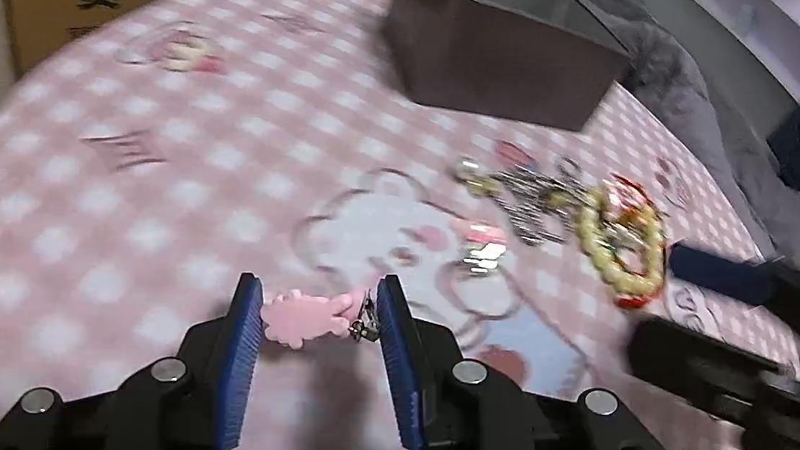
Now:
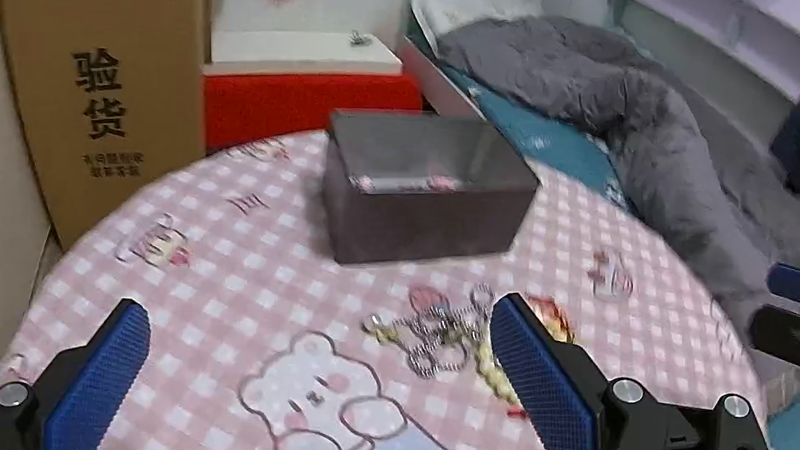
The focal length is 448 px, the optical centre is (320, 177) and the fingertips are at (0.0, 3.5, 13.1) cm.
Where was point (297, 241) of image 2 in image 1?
[359, 68]
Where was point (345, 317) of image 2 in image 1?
[428, 159]
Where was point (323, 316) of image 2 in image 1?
[401, 153]
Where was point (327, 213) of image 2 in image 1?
[392, 48]
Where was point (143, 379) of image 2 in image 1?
[150, 212]
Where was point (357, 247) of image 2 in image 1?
[432, 86]
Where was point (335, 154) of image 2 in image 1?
out of view
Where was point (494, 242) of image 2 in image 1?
[573, 116]
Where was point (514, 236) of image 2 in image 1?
[588, 118]
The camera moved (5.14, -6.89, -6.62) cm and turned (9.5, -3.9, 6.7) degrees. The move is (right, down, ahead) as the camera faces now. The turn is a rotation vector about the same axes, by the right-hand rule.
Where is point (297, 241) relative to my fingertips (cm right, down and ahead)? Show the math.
In image 1: (359, 68)
Lens distortion: small
With the camera's turn undone = (359, 68) rotated by (-9.5, 3.9, -6.7) degrees = (380, 138)
Shift in y = 138 - 241 = -103 px
Pixels from centre = 138 - 177 = -39 px
Depth = (focal length * move down - pixels from centre * move ahead) / shift = (448 * (-6.89) - (-39) * (-6.62)) / (-103) = (-3086.72 - 258.18) / (-103) = -3344.9 / (-103) = 32.5 cm
Right of the camera = (x - centre x) * depth / focal length = (297 - 320) * 32.5 / 448 = -1.7 cm
Down from the camera = (y - centre y) * depth / focal length = (241 - 177) * 32.5 / 448 = 4.6 cm
Offset = (right, down, depth) - fingertips = (-1.7, 4.6, 32.5) - (0.0, 3.5, 13.1) = (-1.7, 1.1, 19.4) cm
If I closed now, would that point be between the fingertips? no
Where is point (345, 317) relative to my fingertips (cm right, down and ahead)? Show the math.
In image 1: (428, 159)
Lens distortion: small
With the camera's turn undone = (428, 159) rotated by (-9.5, 3.9, -6.7) degrees = (463, 219)
Shift in x = 463 - 345 = 118 px
Pixels from centre = 463 - 320 = 143 px
Depth = (focal length * move right - pixels from centre * move ahead) / shift = (448 * 5.14 - 143 * (-6.62)) / 118 = (2302.72 - (-946.66)) / 118 = 3249.38 / 118 = 27.5 cm
Right of the camera ~ 1.6 cm
Down from the camera ~ 8.9 cm
Offset = (right, down, depth) - fingertips = (1.6, 8.9, 27.5) - (0.0, 3.5, 13.1) = (1.6, 5.4, 14.4) cm
If I closed now, would that point be between the fingertips? no
